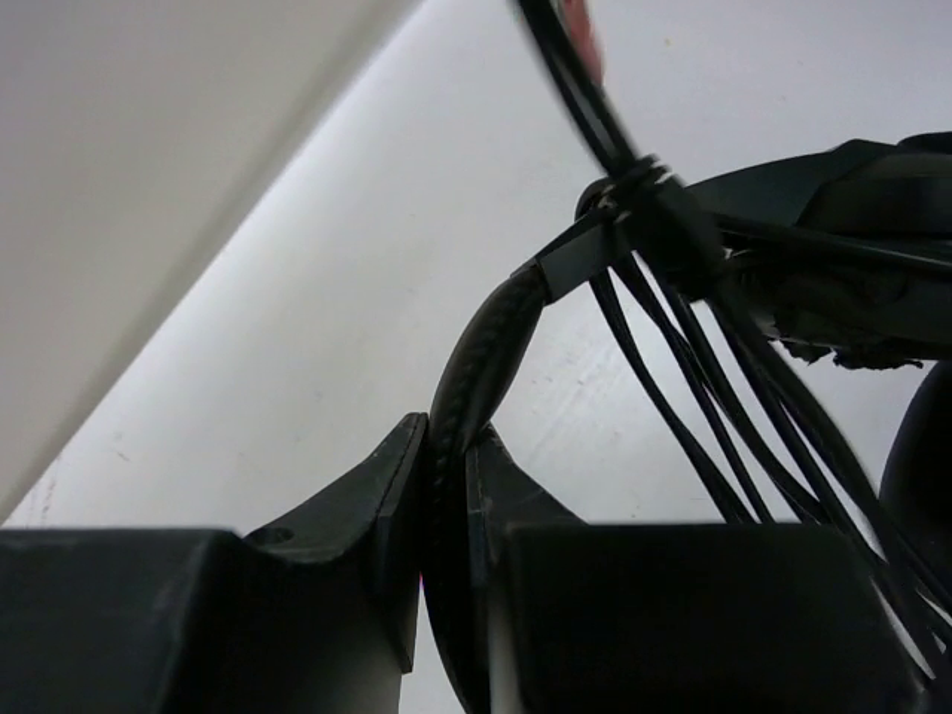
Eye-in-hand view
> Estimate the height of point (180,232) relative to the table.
3.6cm.
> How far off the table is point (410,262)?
0.0cm.
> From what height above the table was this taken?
47.3cm.
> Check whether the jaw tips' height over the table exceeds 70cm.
No.
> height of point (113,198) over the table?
11.2cm.
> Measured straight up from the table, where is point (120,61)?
17.6cm.
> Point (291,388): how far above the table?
0.0cm.
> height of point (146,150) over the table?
11.6cm.
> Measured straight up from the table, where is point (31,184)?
17.0cm.
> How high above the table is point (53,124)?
18.4cm.
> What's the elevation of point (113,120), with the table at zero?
15.3cm.
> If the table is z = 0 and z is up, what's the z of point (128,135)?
13.6cm.
